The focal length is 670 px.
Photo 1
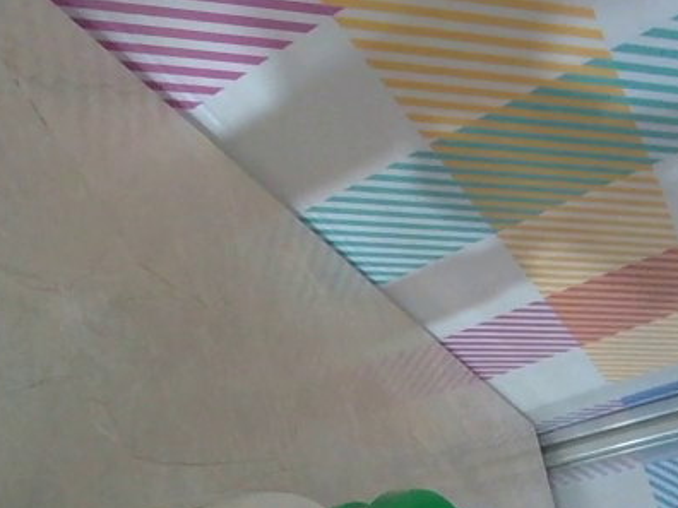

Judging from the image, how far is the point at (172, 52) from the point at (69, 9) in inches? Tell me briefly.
1.7 in or so.
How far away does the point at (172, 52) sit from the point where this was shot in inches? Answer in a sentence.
The camera is 11.0 in from the point at (172, 52).
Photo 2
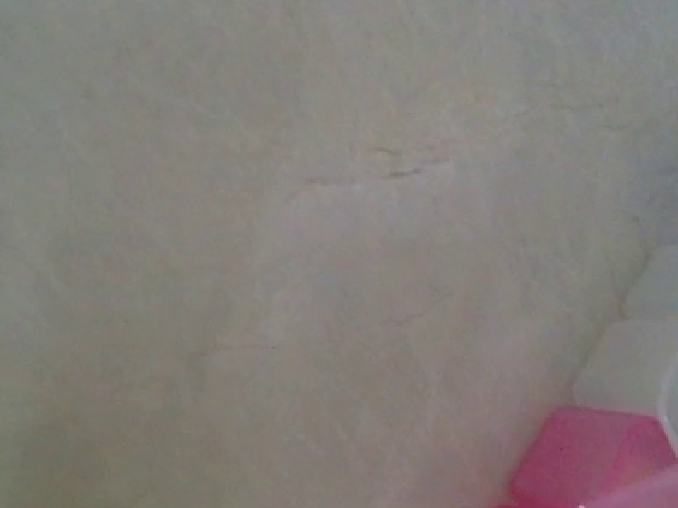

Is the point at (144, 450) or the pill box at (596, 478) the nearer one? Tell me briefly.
Looks like the point at (144, 450).
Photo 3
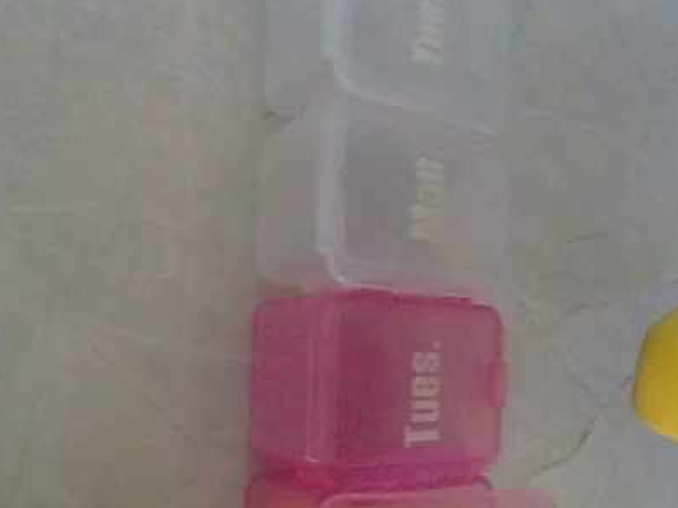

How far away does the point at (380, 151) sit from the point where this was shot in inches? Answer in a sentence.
That's 4.1 in.
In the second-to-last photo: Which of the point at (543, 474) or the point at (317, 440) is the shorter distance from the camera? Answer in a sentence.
The point at (317, 440) is nearer.
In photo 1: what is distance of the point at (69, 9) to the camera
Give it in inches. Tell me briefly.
10.2 in or so.
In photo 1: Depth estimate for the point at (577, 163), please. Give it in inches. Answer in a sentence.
The point at (577, 163) sits about 14.2 in away.
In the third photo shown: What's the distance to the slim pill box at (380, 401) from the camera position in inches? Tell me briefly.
Roughly 3.9 in from the viewpoint.
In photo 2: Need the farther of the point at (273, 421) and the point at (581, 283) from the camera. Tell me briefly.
The point at (581, 283), I'd say.
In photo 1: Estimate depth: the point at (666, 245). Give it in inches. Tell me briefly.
Roughly 16.9 in from the viewpoint.
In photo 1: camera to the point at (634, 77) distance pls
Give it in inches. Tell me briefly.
Close to 12.6 in.
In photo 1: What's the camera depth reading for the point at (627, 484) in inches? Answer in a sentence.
It's about 24.6 in away.
